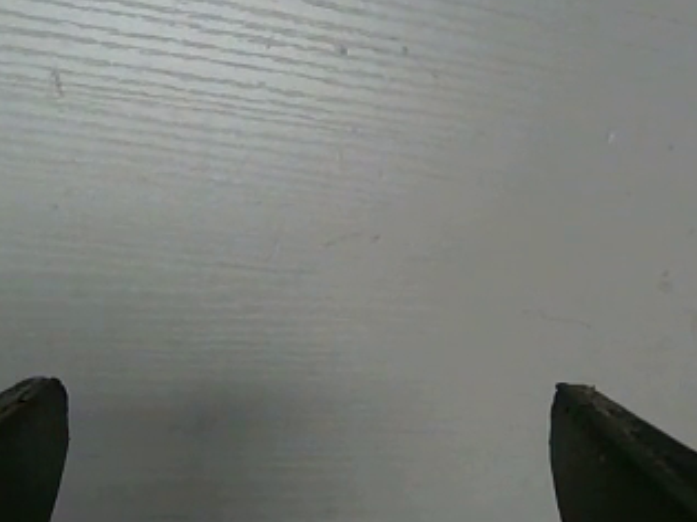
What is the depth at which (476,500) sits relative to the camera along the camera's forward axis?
0.912ft

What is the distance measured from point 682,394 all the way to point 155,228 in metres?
0.185

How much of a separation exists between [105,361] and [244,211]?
0.057 m

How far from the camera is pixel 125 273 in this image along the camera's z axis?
0.782 ft

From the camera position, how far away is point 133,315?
24.0 centimetres

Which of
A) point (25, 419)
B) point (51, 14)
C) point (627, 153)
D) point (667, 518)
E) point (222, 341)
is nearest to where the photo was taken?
point (667, 518)

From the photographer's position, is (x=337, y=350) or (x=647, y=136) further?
(x=647, y=136)

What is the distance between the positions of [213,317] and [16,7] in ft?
0.316

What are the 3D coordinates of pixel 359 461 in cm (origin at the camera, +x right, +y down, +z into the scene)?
(0.3, 6.2, 26.4)

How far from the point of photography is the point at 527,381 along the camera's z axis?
0.279 meters

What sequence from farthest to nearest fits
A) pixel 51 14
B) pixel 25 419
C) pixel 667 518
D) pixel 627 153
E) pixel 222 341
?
pixel 627 153 → pixel 222 341 → pixel 51 14 → pixel 25 419 → pixel 667 518

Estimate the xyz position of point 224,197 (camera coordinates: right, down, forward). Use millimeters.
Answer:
(-35, -17, 244)

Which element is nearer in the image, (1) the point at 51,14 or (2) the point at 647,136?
(1) the point at 51,14

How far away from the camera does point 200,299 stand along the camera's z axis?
0.245 metres

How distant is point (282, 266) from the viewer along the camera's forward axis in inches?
9.89

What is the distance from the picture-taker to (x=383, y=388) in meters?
0.264

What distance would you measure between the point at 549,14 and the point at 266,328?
128 mm

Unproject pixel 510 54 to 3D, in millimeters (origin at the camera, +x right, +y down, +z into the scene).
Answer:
(49, -62, 265)

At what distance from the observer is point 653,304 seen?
29.0 cm

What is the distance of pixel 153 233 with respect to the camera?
0.786 ft

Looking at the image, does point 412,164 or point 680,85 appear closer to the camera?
point 412,164

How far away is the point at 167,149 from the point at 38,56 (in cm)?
4.0

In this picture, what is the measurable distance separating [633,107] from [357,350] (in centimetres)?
11.8
